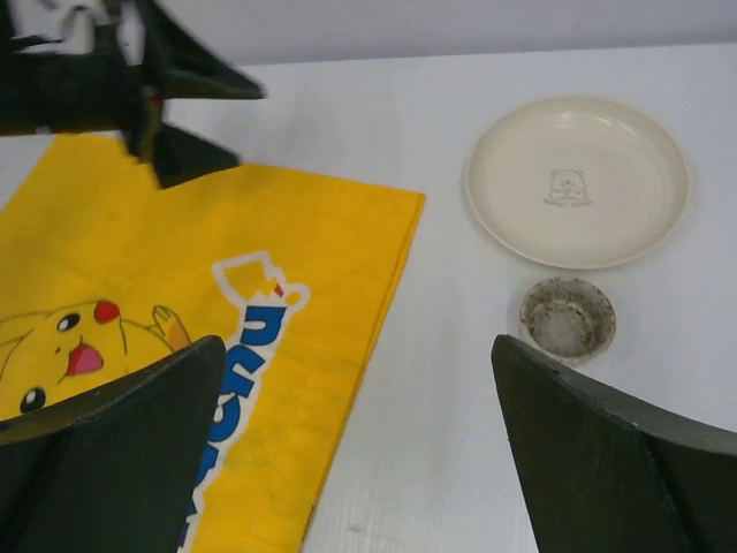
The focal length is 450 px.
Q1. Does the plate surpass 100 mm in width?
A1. Yes

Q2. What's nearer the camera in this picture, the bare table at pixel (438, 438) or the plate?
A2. The bare table

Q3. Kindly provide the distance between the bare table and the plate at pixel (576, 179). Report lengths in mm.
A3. 283 mm

